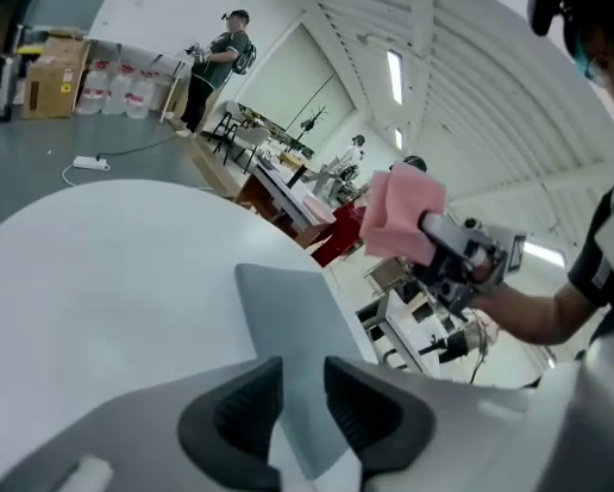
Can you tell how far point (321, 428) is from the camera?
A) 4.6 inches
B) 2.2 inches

A)

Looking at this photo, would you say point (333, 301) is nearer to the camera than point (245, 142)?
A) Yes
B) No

A)

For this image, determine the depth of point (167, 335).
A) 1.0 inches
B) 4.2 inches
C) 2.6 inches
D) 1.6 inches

B)

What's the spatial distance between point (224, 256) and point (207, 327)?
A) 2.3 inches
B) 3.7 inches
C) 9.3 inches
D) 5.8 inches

B)

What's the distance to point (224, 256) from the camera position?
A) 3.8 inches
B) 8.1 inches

B)

